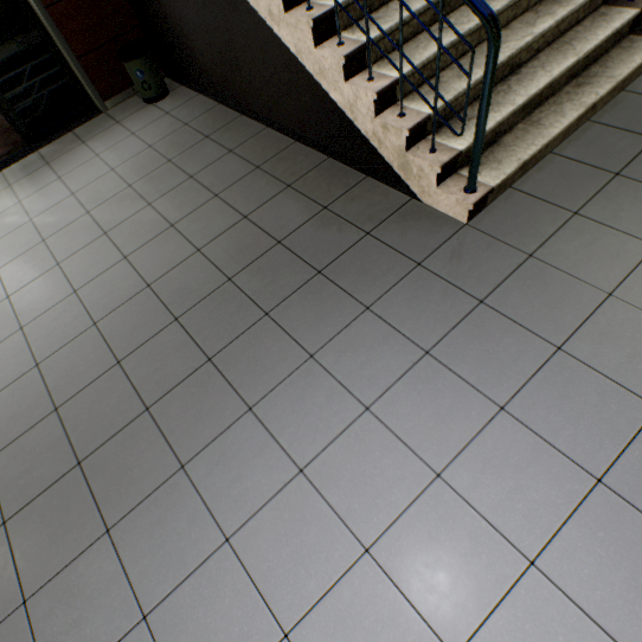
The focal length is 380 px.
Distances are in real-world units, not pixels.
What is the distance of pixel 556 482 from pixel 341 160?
9.80 feet

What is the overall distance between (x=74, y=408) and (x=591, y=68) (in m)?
4.82

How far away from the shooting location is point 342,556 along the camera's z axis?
1.75m

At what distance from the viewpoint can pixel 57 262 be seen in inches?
137

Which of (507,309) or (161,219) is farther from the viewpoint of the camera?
(161,219)

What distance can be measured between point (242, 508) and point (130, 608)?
0.69m

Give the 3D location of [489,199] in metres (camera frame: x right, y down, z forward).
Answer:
(1.23, -0.88, 2.85)

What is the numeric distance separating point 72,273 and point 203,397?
1.98 m

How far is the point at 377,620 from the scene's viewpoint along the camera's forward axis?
1.59 meters

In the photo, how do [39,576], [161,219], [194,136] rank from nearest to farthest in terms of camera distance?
[39,576] < [161,219] < [194,136]

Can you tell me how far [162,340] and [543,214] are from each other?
283 cm

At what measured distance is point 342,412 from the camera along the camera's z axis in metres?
2.15

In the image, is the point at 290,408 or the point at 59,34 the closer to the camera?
the point at 290,408

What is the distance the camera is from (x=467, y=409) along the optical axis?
2040 millimetres

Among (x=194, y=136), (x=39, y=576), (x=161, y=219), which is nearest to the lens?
(x=39, y=576)

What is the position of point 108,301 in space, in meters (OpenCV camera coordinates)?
(-1.73, -0.15, 3.06)

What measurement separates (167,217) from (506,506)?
11.3 feet

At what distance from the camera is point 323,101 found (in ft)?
10.9

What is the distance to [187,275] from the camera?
3.06 m

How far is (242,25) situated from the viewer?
3.54 m

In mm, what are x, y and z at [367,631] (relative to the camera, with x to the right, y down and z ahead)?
(200, 1337, 1568)

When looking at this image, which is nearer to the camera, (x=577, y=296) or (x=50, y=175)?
(x=577, y=296)

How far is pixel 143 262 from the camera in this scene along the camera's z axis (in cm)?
325
